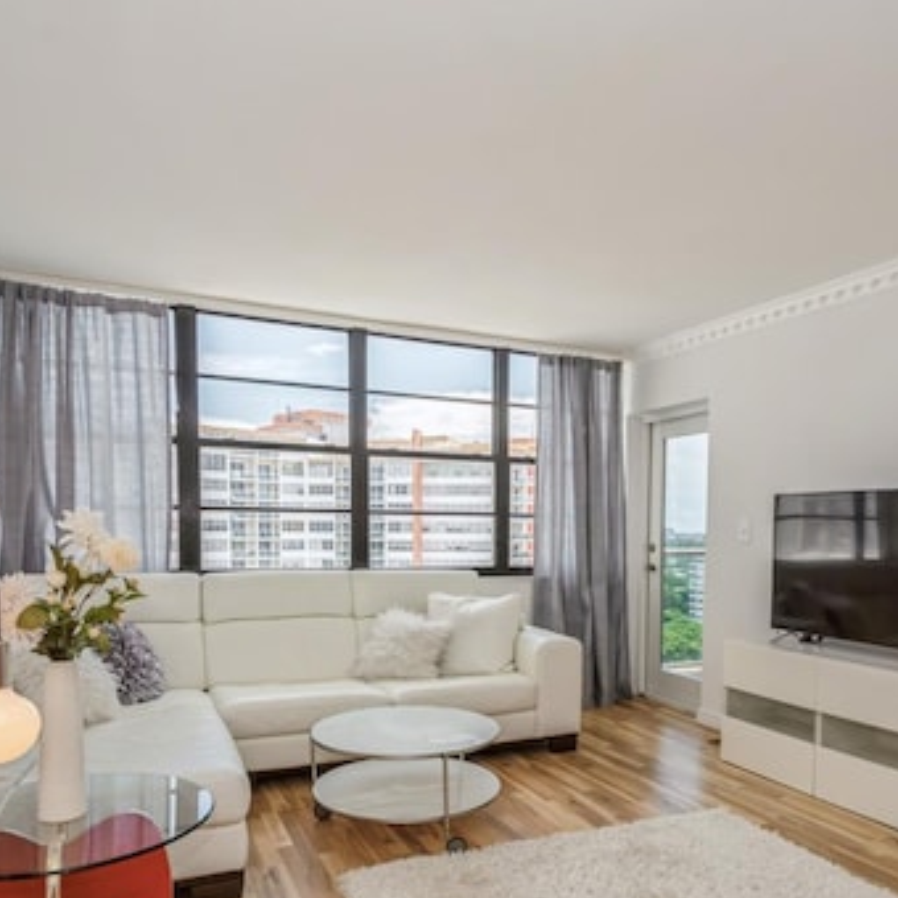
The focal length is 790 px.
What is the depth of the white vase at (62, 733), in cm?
186.2
